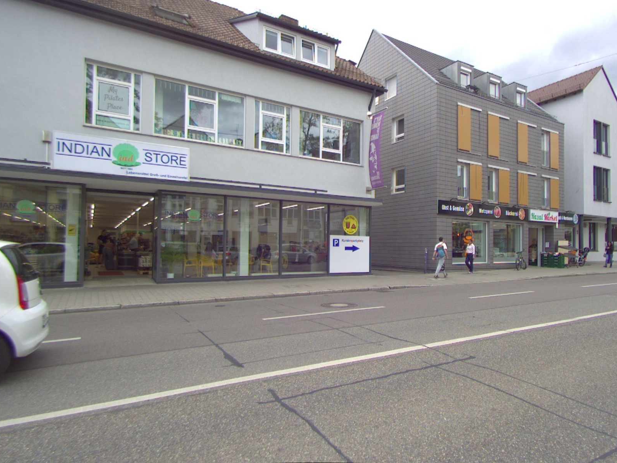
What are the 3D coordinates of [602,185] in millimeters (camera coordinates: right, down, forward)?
(21778, -3264, 27543)

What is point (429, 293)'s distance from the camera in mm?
10361

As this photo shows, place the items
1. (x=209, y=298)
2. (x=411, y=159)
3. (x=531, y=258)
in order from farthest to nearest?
(x=531, y=258)
(x=411, y=159)
(x=209, y=298)

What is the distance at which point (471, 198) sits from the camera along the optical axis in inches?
779

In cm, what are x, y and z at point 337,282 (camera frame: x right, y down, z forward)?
(96, 162, 1260)

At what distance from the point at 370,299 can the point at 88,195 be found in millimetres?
13080

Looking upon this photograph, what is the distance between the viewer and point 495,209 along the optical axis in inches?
815

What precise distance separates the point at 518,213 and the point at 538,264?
128 inches

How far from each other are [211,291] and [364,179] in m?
9.04

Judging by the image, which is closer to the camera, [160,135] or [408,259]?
[160,135]

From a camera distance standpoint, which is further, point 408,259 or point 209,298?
point 408,259

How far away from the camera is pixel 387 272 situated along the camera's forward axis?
16.8 m

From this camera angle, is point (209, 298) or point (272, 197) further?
point (272, 197)

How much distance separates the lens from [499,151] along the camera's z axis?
2114cm

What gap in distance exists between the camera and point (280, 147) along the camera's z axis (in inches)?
585

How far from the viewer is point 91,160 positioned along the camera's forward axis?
1070 cm

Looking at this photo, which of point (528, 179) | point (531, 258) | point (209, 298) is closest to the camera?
point (209, 298)

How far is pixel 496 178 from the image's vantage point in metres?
20.9

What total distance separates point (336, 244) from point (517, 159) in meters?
13.2

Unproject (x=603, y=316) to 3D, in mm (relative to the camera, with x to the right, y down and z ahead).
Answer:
(5588, 1541, 7028)

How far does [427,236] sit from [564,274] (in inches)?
245

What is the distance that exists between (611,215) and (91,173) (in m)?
38.0

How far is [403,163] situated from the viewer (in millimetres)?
20307
